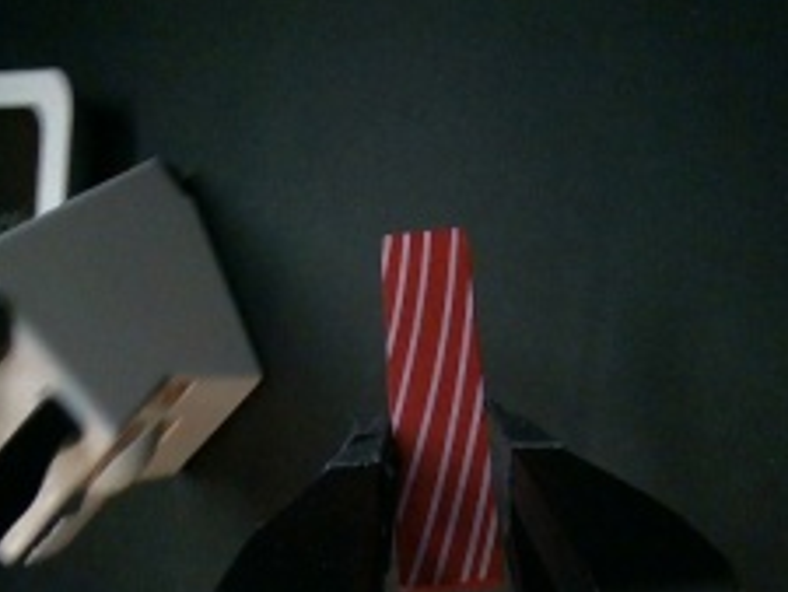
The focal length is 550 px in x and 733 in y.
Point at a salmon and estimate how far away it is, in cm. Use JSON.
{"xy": [439, 404], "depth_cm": 13.2}
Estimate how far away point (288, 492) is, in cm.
28.9
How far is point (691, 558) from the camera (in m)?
0.077
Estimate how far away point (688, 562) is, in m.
0.076
